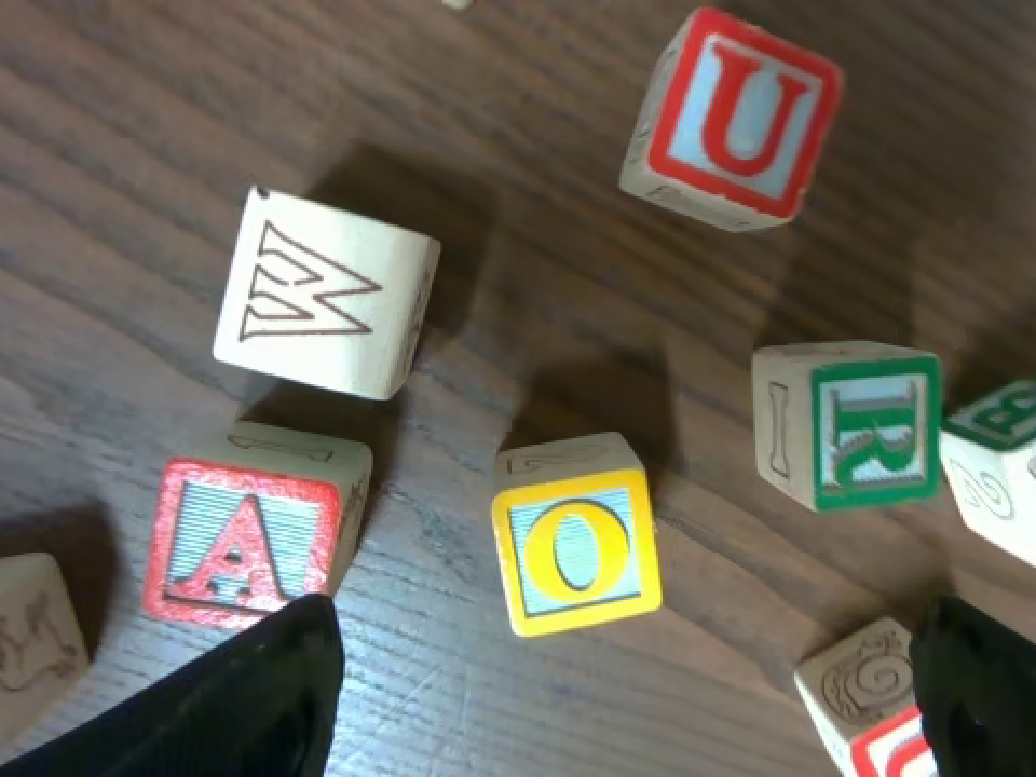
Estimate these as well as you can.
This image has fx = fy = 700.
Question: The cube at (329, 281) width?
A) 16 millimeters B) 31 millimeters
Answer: B

